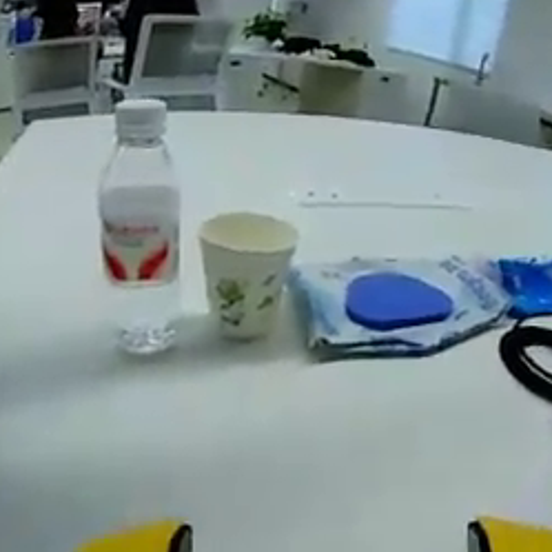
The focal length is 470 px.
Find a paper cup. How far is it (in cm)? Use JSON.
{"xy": [247, 271], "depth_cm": 31.7}
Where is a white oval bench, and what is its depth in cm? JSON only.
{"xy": [340, 457], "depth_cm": 28.1}
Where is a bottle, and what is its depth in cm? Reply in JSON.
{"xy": [140, 225], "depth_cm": 26.5}
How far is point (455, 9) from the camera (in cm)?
313.9
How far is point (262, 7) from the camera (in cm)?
532.3
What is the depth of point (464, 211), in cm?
70.2
